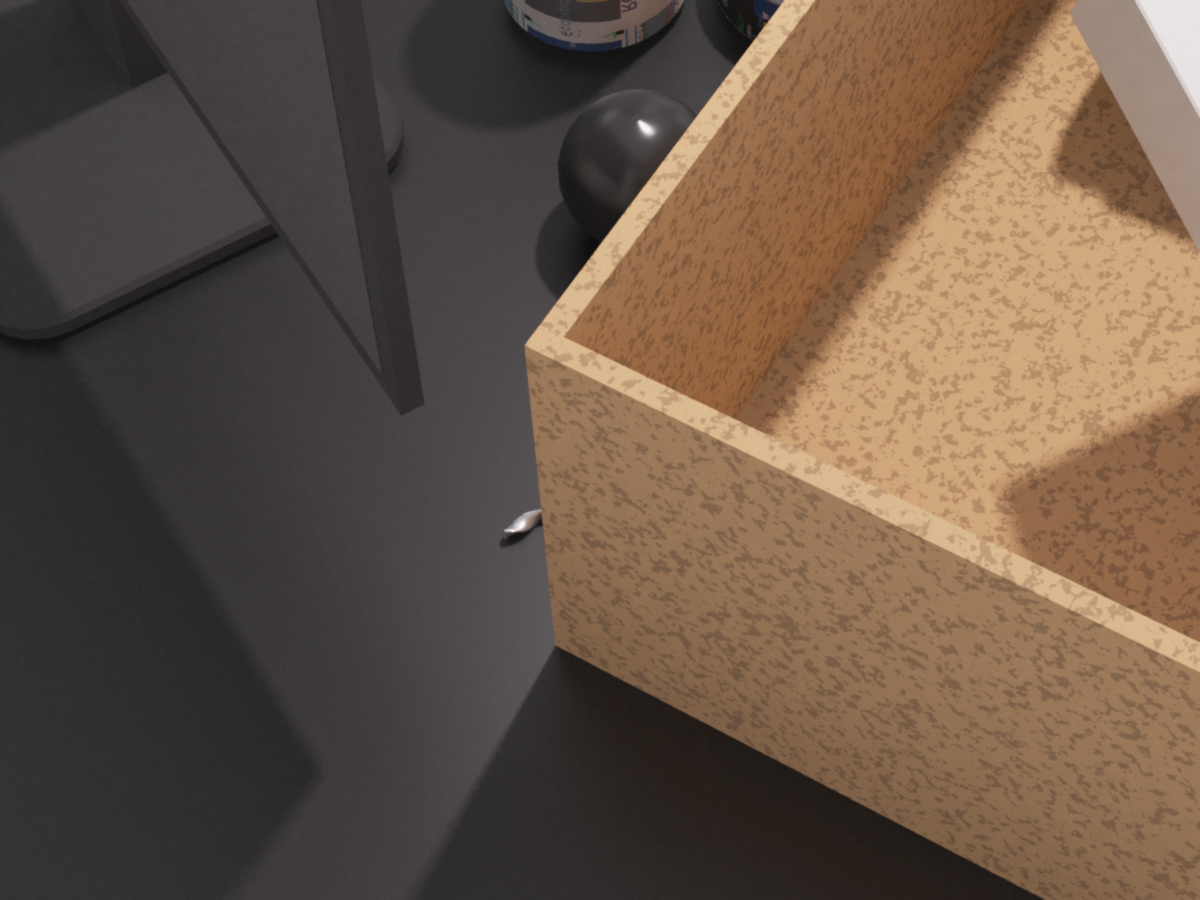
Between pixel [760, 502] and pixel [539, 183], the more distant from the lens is pixel [539, 183].
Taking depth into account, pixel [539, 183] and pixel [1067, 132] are 0.193 m apart.
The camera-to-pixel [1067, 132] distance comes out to 1.065 m.
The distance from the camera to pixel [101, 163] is 1.066 m.
